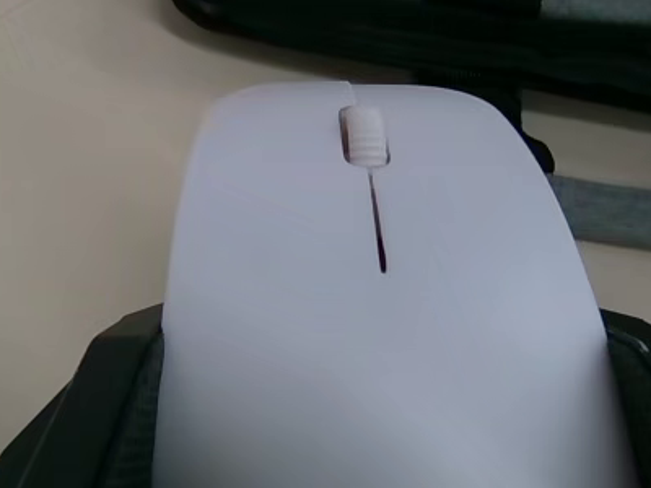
Q: How far into the scene is pixel [135, 340], counting from the camera?
Options: 5.9 inches | 11.3 inches | 3.1 inches
A: 3.1 inches
Q: how far is it pixel [135, 340] to pixel [253, 142]
Options: 0.7 inches | 0.3 inches | 1.5 inches | 0.2 inches
A: 1.5 inches
Q: At what distance from the camera does pixel [142, 461] appear?
Options: 1.3 inches | 2.7 inches | 0.6 inches
A: 2.7 inches
Q: Which is further into the scene, pixel [197, 296] or pixel [253, 142]?
Options: pixel [197, 296] | pixel [253, 142]
A: pixel [253, 142]
Q: Tell me how far into the scene pixel [327, 355] sits, measured from the camera.
Options: 1.6 inches | 3.0 inches
A: 3.0 inches
Q: In the actual world, pixel [441, 277] is how far from pixel [327, 355]?
Options: 0.7 inches | 1.5 inches
A: 0.7 inches
